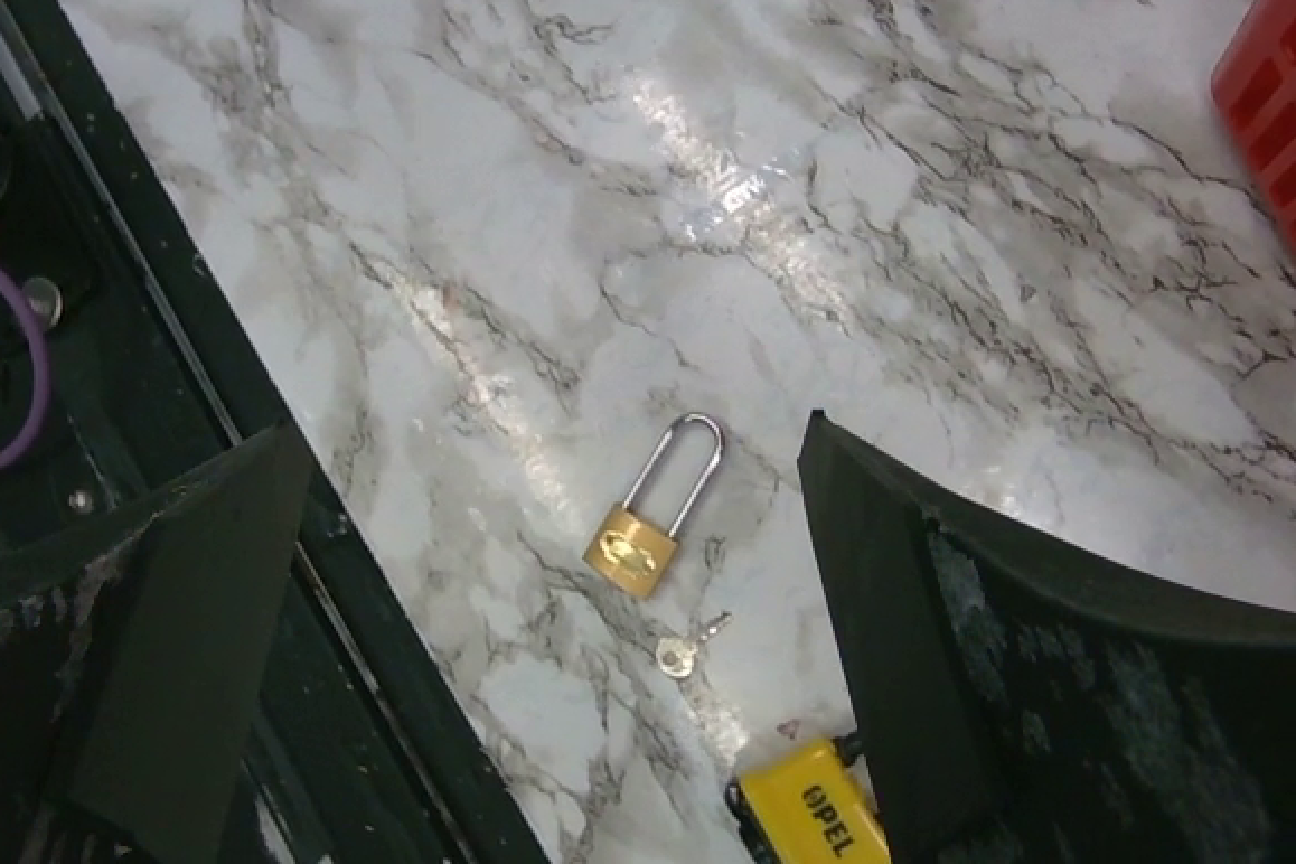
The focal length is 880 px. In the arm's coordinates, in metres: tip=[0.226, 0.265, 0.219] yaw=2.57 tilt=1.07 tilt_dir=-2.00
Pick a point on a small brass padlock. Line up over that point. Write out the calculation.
Small brass padlock: pixel (654, 529)
Going straight down, the gripper lands at: (702, 470)
Gap right in the picture ≈ -0.019 m
Gap up in the picture ≈ -0.023 m
Picture right, in the arm's axes = (cos(yaw), sin(yaw)) = (cos(2.57), sin(2.57)) = (-0.841, 0.541)
Picture up, in the arm's axes = (-sin(yaw), cos(yaw)) = (-0.541, -0.841)
Move = gap right · picture right + gap up · picture up = -0.019 · (-0.841, 0.541) + (-0.023) · (-0.541, -0.841) = (0.028, 0.009) m
Goal = tip + move = (0.226, 0.265) + (0.028, 0.009) = (0.254, 0.274) m
Length of the move = √(0.028² + 0.009²) = 0.029 m
Lined up before the move (within 0.02 m)? 0.029 ≥ 0.02, so no
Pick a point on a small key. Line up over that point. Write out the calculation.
Small key: pixel (688, 650)
Going straight down, the gripper lands at: (702, 470)
Gap right in the picture ≈ -0.008 m
Gap up in the picture ≈ -0.068 m
Picture right, in the arm's axes = (cos(yaw), sin(yaw)) = (cos(2.57), sin(2.57)) = (-0.841, 0.541)
Picture up, in the arm's axes = (-sin(yaw), cos(yaw)) = (-0.541, -0.841)
Move = gap right · picture right + gap up · picture up = -0.008 · (-0.841, 0.541) + (-0.068) · (-0.541, -0.841) = (0.044, 0.053) m
Goal = tip + move = (0.226, 0.265) + (0.044, 0.053) = (0.270, 0.318) m
Length of the move = √(0.044² + 0.053²) = 0.069 m
Lined up before the move (within 0.02 m)? 0.069 ≥ 0.02, so no
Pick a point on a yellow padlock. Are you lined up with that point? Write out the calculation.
Yellow padlock: pixel (815, 809)
Going straight down, the gripper lands at: (702, 470)
Gap right in the picture ≈ 0.038 m
Gap up in the picture ≈ -0.114 m
Picture right, in the arm's axes = (cos(yaw), sin(yaw)) = (cos(2.57), sin(2.57)) = (-0.841, 0.541)
Picture up, in the arm's axes = (-sin(yaw), cos(yaw)) = (-0.541, -0.841)
Move = gap right · picture right + gap up · picture up = 0.038 · (-0.841, 0.541) + (-0.114) · (-0.541, -0.841) = (0.030, 0.116) m
Goal = tip + move = (0.226, 0.265) + (0.030, 0.116) = (0.256, 0.381) m
Length of the move = √(0.030² + 0.116²) = 0.120 m
Lined up (within 0.02 m)? 0.120 ≥ 0.02, so no
